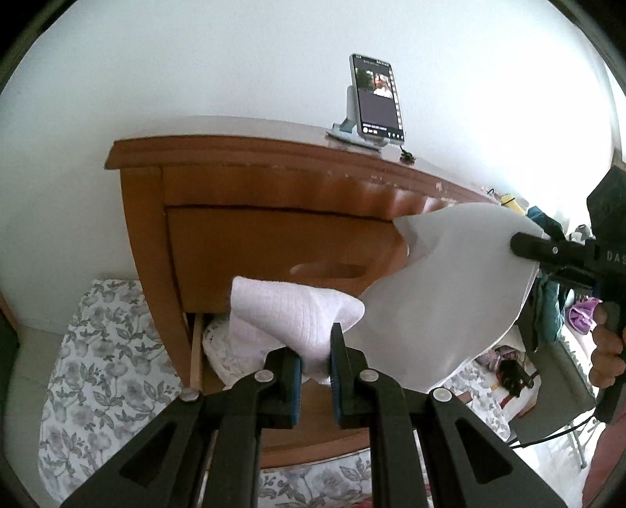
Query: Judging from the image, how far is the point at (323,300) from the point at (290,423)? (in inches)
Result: 2.2 inches
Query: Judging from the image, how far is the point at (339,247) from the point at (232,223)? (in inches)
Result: 4.8 inches
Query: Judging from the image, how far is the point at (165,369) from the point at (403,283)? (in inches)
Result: 21.2 inches
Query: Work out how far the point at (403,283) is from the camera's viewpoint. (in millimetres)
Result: 175 millimetres
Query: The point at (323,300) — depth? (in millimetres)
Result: 108 millimetres
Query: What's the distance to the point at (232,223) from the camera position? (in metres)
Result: 0.224 metres
